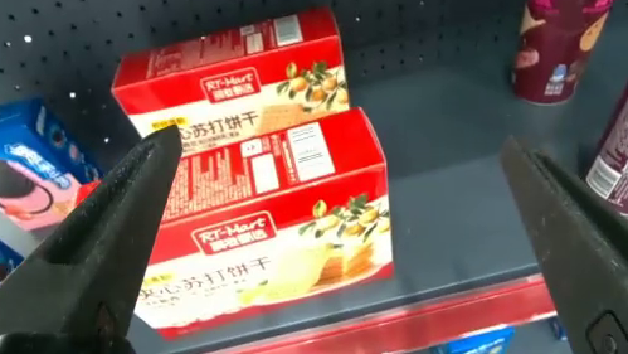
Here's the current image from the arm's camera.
Input: What's the camera's distance to the spot at (487, 108)? Tell me briefly.
Output: Depth: 473 millimeters.
Input: What's the camera's distance to the spot at (188, 252)? Tell me briefly.
Output: Depth: 260 millimeters.
Input: What's the camera's distance to the spot at (534, 132)? Tell me briefly.
Output: Depth: 440 millimeters.
Input: What's the camera's distance to the spot at (334, 285)? Tell me briefly.
Output: Depth: 338 millimeters.
Input: What's the camera's distance to the spot at (480, 299)? Tell me briefly.
Output: Depth: 344 millimeters.
Input: What's the camera's distance to the spot at (388, 340)? Tell me briefly.
Output: Depth: 351 millimeters.
Input: Find the distance between the spot at (178, 25) and the camera. Tell me briefly.
Output: It's 449 millimeters away.
